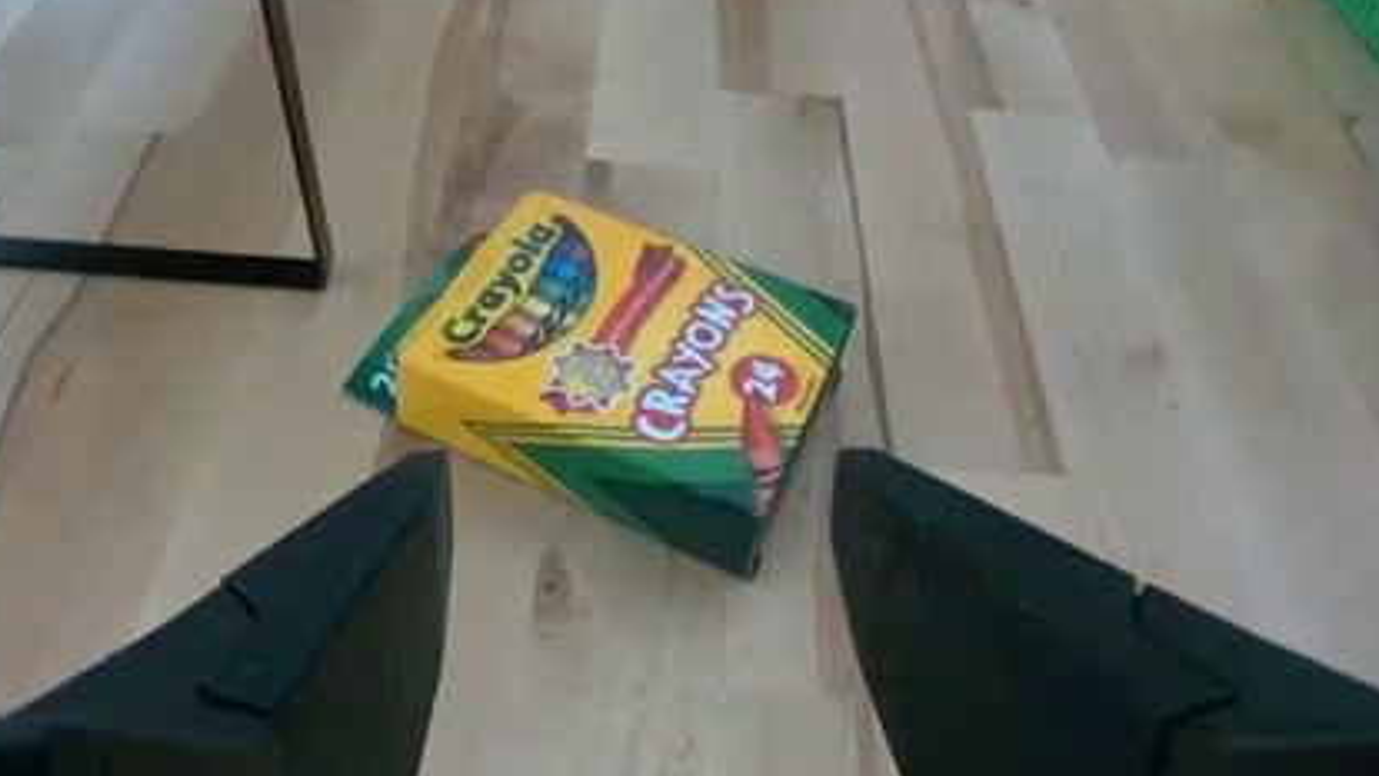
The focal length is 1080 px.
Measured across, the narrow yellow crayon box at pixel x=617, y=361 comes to 9.6 centimetres.
